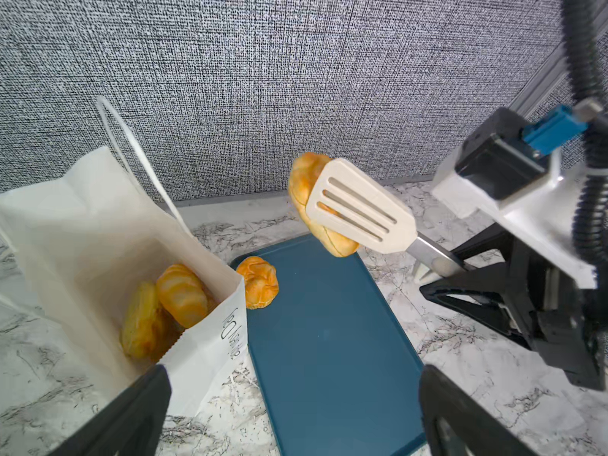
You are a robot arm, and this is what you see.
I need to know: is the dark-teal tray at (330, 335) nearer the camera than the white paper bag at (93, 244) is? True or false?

false

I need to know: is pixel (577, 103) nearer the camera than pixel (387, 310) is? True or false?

true

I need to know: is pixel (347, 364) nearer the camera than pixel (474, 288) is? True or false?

false

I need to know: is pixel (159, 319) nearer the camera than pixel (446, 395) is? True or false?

false

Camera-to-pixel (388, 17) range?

It's 437 mm away.

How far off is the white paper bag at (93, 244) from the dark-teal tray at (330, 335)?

Roughly 376 mm.

